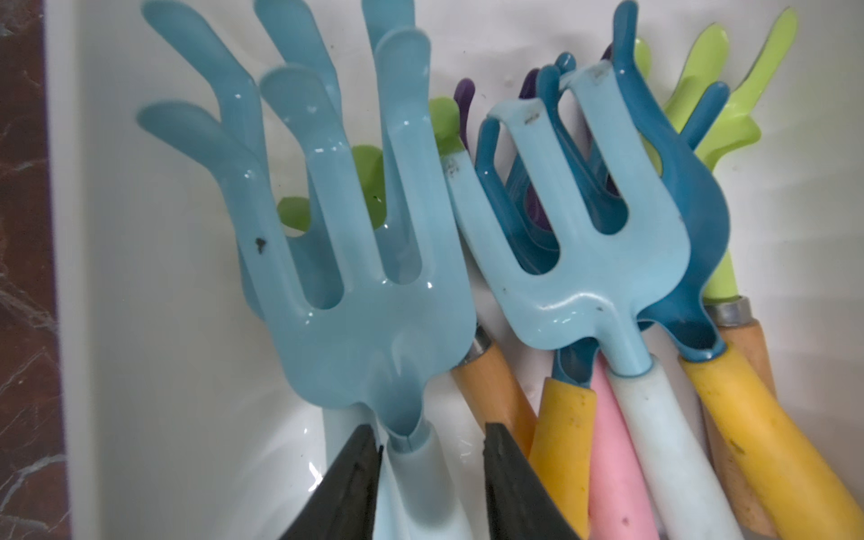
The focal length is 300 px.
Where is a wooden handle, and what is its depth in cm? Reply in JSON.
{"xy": [491, 388], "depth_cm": 11.8}
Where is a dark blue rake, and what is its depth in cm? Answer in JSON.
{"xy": [706, 214], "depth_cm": 10.6}
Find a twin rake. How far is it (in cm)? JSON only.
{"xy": [186, 122], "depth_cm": 7.3}
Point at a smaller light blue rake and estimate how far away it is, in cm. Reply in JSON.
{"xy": [583, 261], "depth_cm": 10.0}
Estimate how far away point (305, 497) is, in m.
0.132
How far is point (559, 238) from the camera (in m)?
0.099
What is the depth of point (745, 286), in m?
0.135
